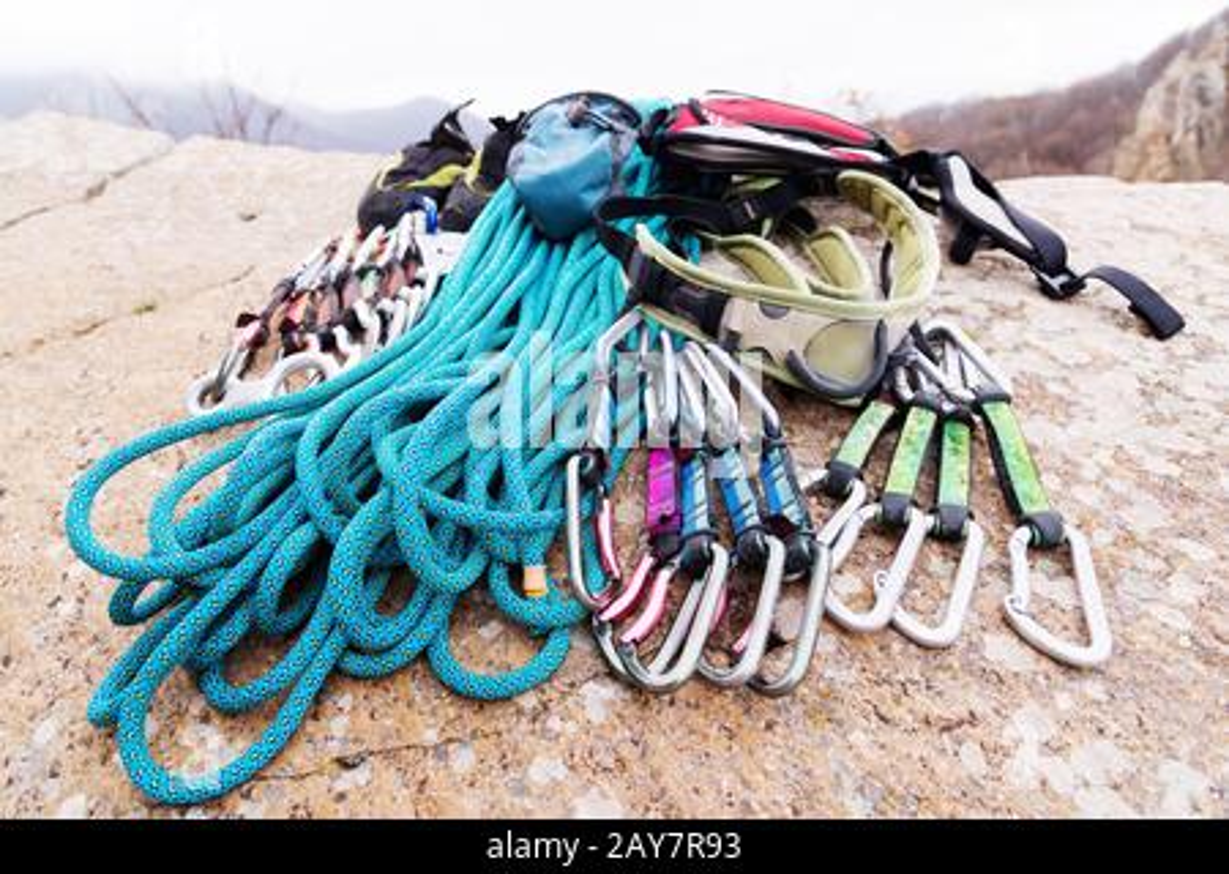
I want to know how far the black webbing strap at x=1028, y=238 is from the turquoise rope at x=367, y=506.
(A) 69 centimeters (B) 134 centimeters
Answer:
A
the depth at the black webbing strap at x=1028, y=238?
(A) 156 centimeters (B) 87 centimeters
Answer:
B
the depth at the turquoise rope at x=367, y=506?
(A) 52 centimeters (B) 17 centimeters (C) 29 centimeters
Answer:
A
